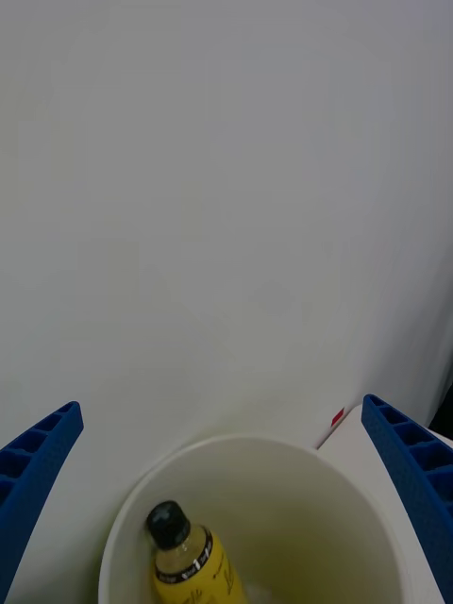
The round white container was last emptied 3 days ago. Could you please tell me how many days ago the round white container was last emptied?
3 days ago

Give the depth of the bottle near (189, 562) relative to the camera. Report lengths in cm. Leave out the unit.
29.5

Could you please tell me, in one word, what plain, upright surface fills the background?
Wall

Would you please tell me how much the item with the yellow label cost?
I'm afraid the photo can't tell me its price.

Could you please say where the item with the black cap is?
It is inside the round white container.

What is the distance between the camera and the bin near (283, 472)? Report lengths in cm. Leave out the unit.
34.3

